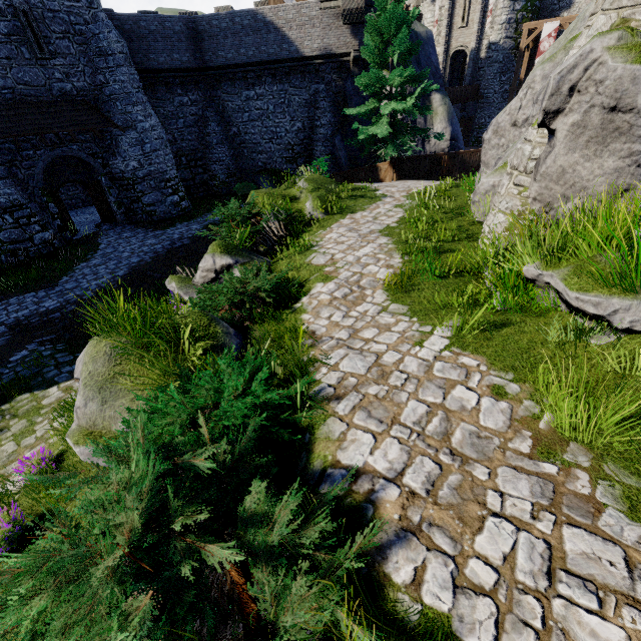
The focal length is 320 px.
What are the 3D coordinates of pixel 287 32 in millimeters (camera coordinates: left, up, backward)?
(2049, 18123, -20172)

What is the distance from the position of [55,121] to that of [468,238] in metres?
20.1

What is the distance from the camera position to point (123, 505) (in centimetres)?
210

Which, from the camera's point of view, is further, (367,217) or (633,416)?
(367,217)

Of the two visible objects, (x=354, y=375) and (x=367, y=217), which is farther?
(x=367, y=217)

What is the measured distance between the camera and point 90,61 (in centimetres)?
1677

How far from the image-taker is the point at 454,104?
26766 millimetres

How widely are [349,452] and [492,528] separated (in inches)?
50.2

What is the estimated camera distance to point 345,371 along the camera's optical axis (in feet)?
13.8

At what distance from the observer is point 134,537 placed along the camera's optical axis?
2029mm

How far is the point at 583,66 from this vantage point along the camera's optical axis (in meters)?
4.49

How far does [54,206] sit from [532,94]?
2205 cm

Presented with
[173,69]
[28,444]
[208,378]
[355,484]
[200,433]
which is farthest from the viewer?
[173,69]

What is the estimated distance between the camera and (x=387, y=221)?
973 cm

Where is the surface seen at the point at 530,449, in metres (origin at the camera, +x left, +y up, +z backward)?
(-1.98, -1.22, -3.03)

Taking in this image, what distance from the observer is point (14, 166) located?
51.6 ft

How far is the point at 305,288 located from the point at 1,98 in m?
19.0

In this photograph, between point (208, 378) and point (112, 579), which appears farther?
point (208, 378)

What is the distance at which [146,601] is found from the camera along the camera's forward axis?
176cm

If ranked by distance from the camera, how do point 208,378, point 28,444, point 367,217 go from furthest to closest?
point 367,217 → point 28,444 → point 208,378

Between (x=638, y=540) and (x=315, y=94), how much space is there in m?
26.5

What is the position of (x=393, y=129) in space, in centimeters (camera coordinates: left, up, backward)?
(-415, 1091, -1833)

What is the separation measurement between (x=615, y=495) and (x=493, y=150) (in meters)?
11.5
